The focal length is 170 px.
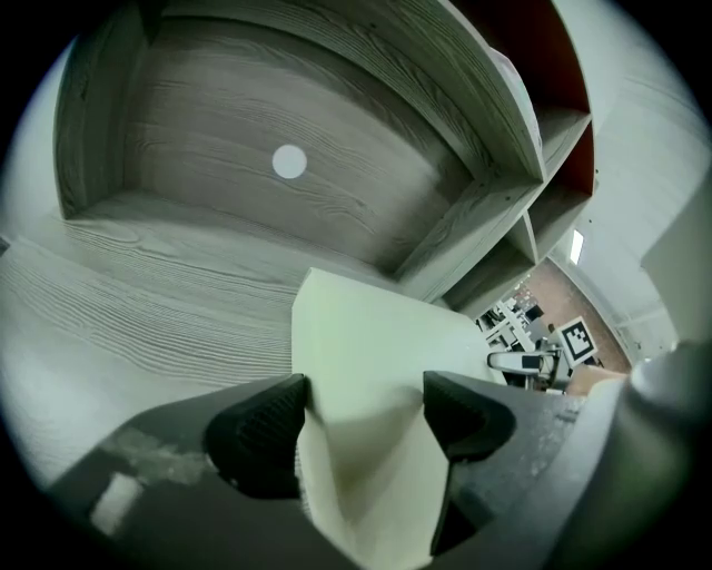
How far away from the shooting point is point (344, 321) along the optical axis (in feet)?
0.295

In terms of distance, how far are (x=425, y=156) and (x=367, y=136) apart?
4.08 inches

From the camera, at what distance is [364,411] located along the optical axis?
7.1 cm

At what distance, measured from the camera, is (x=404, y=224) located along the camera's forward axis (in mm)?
317

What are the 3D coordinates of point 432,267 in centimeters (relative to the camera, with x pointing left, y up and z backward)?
(-14.4, 4.2, -31.7)

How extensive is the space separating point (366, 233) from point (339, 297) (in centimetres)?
24.8

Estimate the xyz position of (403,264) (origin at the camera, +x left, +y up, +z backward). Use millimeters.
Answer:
(-102, 58, -387)

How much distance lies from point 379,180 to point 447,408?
0.299m

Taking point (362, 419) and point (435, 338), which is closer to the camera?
point (362, 419)

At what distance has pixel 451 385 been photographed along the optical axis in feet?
0.211

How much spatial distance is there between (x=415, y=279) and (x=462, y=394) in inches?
12.18

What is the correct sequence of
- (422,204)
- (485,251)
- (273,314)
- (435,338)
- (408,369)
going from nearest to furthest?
(408,369) → (435,338) → (273,314) → (485,251) → (422,204)

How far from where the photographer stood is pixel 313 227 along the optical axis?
11.10 inches

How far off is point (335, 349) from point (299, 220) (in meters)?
0.254

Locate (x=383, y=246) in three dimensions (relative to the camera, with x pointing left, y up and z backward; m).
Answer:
(-0.049, 0.089, -0.346)

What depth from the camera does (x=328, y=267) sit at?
0.979 ft

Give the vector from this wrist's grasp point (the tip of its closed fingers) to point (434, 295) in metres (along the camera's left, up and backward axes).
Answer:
(-0.133, 0.041, -0.193)

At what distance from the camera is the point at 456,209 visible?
288 mm

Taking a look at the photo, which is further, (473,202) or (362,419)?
(473,202)

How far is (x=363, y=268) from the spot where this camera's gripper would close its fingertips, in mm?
260

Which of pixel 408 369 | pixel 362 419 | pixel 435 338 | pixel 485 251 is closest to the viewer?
pixel 362 419

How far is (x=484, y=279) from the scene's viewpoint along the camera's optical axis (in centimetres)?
43.4

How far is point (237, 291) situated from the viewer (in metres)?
0.170

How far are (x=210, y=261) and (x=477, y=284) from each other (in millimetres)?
615

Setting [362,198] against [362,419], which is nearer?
[362,419]

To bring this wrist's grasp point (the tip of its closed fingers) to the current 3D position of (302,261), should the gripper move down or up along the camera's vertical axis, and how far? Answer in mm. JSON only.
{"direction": "up", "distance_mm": 99}

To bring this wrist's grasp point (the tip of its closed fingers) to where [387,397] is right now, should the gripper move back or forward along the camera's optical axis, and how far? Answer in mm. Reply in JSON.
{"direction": "back", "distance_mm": 29}
